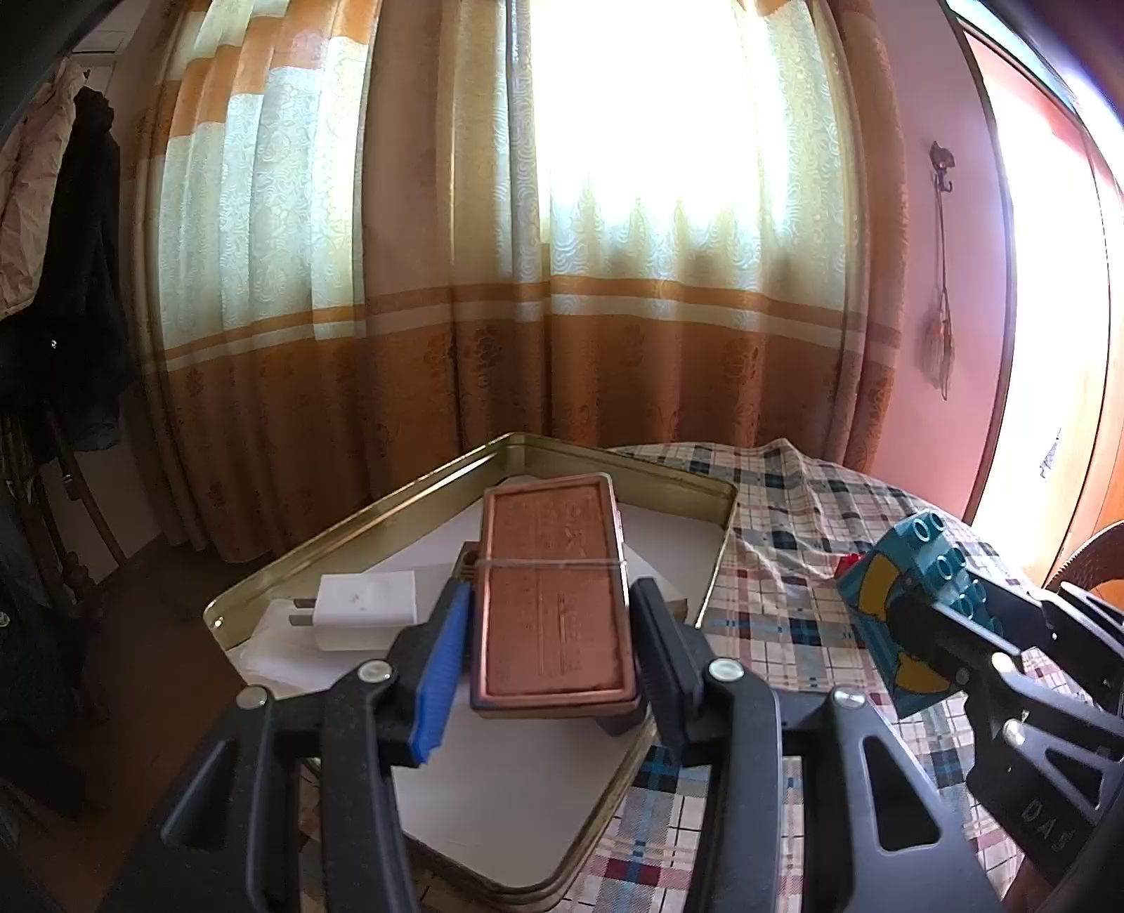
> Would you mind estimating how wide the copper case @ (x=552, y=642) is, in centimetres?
4.0
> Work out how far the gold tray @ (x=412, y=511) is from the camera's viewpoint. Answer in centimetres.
28.0
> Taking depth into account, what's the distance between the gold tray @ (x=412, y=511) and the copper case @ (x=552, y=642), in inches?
7.9
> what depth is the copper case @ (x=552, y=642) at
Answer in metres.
0.103
